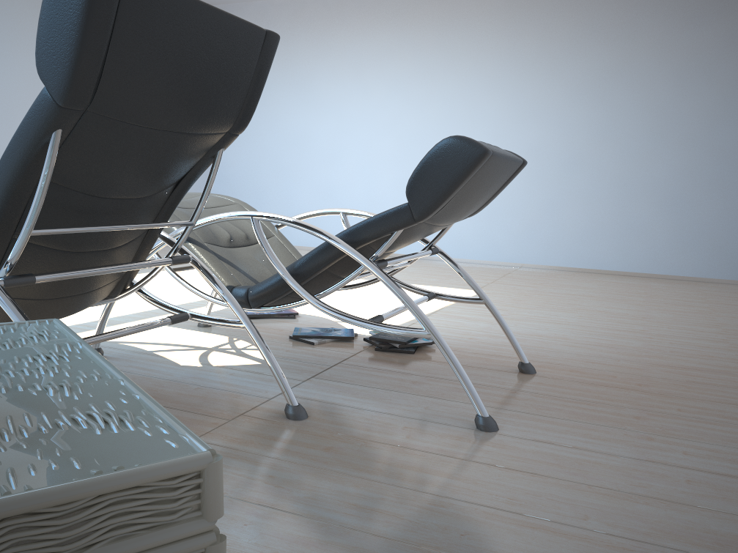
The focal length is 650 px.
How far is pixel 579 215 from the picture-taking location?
6575 mm

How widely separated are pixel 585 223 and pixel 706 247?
44.0 inches

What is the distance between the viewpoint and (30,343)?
1.04 metres

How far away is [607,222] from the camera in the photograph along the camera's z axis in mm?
6473

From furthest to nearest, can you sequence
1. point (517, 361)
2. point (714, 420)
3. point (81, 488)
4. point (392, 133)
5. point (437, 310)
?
1. point (392, 133)
2. point (437, 310)
3. point (517, 361)
4. point (714, 420)
5. point (81, 488)

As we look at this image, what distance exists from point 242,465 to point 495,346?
1.79 meters

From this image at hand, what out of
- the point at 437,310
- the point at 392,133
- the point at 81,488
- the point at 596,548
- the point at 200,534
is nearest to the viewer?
the point at 81,488

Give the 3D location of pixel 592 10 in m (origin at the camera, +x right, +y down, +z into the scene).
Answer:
(2.17, -2.59, 6.32)

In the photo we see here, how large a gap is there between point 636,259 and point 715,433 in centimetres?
454

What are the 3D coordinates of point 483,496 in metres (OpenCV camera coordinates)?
(0.29, 0.56, 1.67)

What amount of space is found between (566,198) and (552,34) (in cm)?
164

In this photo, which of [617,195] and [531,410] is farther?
[617,195]

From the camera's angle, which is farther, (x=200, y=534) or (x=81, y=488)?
(x=200, y=534)

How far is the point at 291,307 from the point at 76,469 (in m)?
1.87

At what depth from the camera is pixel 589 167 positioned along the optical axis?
648cm

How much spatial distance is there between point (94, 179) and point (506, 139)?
561cm

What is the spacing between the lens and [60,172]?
1.66 m

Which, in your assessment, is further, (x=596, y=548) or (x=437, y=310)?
(x=437, y=310)

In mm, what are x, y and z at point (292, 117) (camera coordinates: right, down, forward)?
(-909, -1896, 7743)

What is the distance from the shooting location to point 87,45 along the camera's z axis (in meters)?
1.43

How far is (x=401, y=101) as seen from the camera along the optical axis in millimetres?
7184

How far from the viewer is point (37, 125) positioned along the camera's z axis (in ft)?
4.93

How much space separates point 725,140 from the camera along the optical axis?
5.99 m
